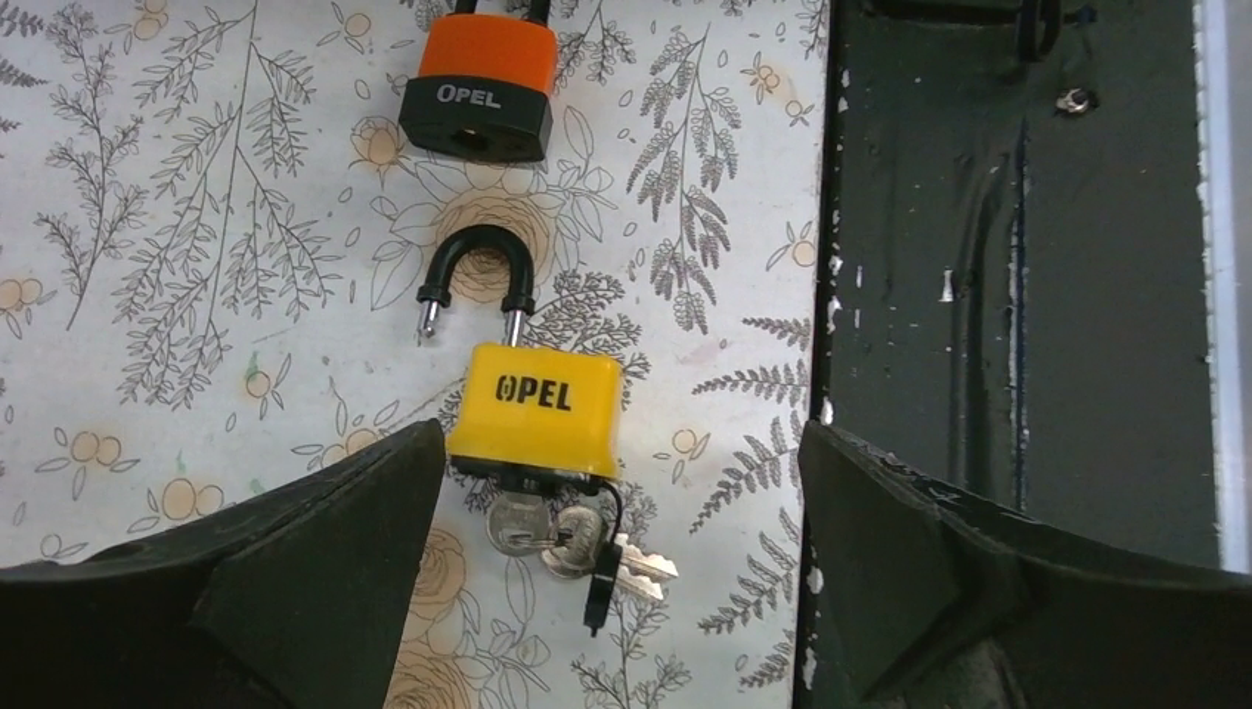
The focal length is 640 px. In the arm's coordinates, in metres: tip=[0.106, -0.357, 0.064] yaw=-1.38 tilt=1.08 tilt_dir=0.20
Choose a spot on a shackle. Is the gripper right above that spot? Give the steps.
Shackle: pixel (476, 237)
Spot straight below the gripper: (625, 455)
Gap right in the image ≈ -0.047 m
Gap up in the image ≈ 0.068 m
Image right, in the arm's axes = (cos(yaw), sin(yaw)) = (cos(-1.38), sin(-1.38)) = (0.190, -0.982)
Image up, in the arm's axes = (-sin(yaw), cos(yaw)) = (0.982, 0.190)
Move = gap right × image right + gap up × image up = -0.047 × (0.190, -0.982) + 0.068 × (0.982, 0.190) = (0.058, 0.059) m
New position = tip + move = (0.106, -0.357) + (0.058, 0.059) = (0.164, -0.298) m
Length of the move = √(0.058² + 0.059²) = 0.083 m
Lined up (within 0.02 m)? 0.083 ≥ 0.02, so no
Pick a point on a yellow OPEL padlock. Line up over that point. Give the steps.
Yellow OPEL padlock: pixel (532, 439)
Spot straight below the gripper: (625, 455)
Gap right in the image ≈ -0.024 m
Gap up in the image ≈ 0.003 m
Image right, in the arm's axes = (cos(yaw), sin(yaw)) = (cos(-1.38), sin(-1.38)) = (0.190, -0.982)
Image up, in the arm's axes = (-sin(yaw), cos(yaw)) = (0.982, 0.190)
Move = gap right × image right + gap up × image up = -0.024 × (0.190, -0.982) + 0.003 × (0.982, 0.190) = (-0.002, 0.024) m
New position = tip + move = (0.106, -0.357) + (-0.002, 0.024) = (0.104, -0.333) m
Length of the move = √((-0.002)² + 0.024²) = 0.024 m
Already lined up (within 0.02 m)? 0.024 ≥ 0.02, so no
